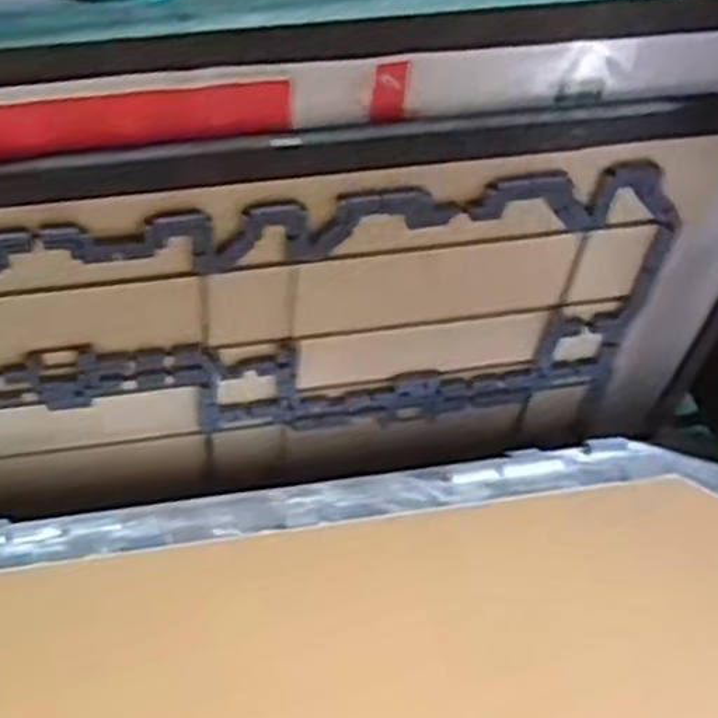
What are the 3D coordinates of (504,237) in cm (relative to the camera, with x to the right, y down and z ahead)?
(12.6, -10.7, 91.4)

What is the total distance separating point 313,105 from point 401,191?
0.353 feet

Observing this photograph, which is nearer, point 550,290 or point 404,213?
point 404,213

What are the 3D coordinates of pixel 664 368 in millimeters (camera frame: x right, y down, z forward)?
(329, 13, 1129)

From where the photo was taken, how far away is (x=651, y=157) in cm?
88.6

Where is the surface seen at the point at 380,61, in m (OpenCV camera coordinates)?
(0.014, -0.226, 0.778)

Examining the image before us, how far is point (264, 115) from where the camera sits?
2.548 ft

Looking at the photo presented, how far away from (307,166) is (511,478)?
40.2 centimetres

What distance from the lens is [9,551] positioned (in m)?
0.892

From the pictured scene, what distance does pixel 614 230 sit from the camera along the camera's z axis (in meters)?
0.946

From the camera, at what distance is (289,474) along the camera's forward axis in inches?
42.81

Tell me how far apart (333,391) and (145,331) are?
0.706 ft

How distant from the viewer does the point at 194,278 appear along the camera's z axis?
871mm

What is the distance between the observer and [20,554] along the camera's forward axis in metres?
0.884

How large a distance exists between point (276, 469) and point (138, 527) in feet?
0.657

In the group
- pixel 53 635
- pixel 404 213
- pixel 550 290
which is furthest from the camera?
pixel 550 290

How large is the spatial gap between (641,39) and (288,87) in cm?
27.5

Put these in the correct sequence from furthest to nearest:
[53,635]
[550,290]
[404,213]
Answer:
1. [550,290]
2. [404,213]
3. [53,635]

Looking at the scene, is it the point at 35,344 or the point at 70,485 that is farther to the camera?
the point at 70,485

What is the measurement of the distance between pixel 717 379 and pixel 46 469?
0.843m

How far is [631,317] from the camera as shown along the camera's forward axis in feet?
3.464

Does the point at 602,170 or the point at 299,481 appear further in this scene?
the point at 299,481

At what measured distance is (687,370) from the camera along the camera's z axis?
45.27 inches
